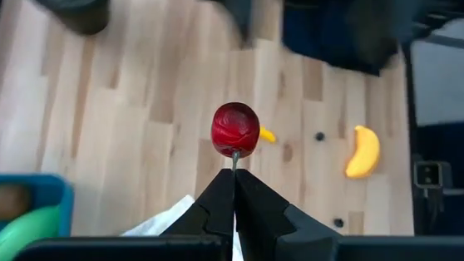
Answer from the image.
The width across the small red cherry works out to 0.8 inches.
